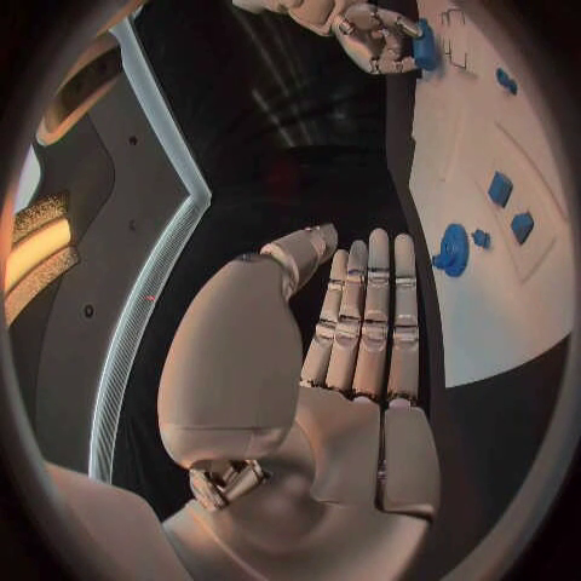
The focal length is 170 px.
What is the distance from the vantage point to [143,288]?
4.002 feet

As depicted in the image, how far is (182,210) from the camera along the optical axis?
4.580 ft

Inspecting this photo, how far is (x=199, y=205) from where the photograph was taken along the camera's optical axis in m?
1.53

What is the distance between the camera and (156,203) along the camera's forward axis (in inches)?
46.14

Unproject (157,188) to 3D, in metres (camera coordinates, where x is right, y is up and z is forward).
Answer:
(-1.264, 0.772, 1.138)

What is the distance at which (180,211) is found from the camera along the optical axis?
1386 mm

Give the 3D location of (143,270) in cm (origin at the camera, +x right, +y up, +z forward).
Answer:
(-142.8, 15.0, 120.1)

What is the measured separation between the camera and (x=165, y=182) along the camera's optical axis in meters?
1.18

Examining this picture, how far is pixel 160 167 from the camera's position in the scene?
3.596ft

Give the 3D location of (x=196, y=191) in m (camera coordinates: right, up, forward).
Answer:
(-1.011, 0.839, 1.467)

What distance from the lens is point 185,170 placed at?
4.269 feet

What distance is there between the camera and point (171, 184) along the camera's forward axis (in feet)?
4.04
